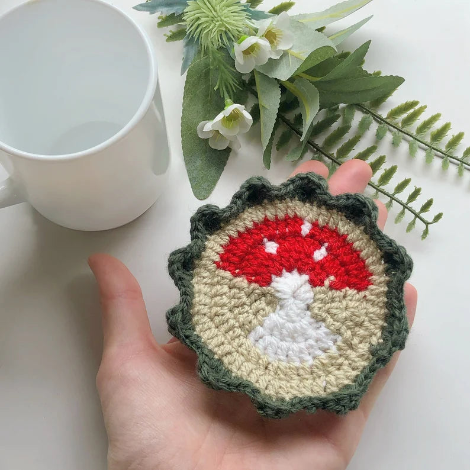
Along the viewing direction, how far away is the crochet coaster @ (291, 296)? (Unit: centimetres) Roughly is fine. Roughly 35 cm
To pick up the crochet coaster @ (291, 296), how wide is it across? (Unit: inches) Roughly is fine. Roughly 4 in
